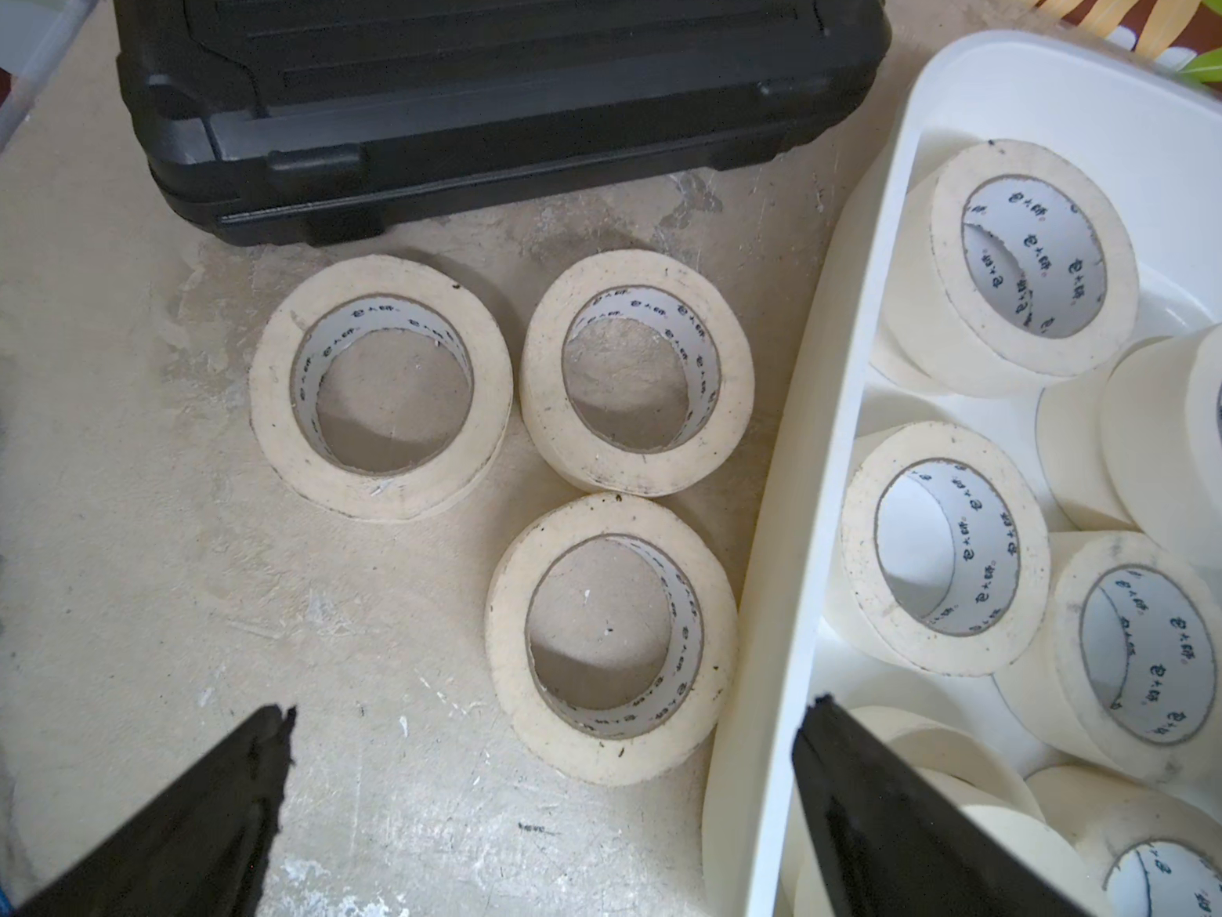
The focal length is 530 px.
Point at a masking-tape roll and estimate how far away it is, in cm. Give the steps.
Position in the image: (619, 745)
Edges: (486, 639), (735, 639)
Size in the image = 735 − 486 = 249 px
Physical size ≈ 11.2 cm
Distance from the camera = focal length × physical size / size in the image = 530 × 11.2 / 249 = 23.8 cm
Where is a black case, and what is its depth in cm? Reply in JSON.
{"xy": [337, 105], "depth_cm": 21.6}
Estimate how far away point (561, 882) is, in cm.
24.3
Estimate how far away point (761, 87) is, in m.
0.259
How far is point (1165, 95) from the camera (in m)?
0.265
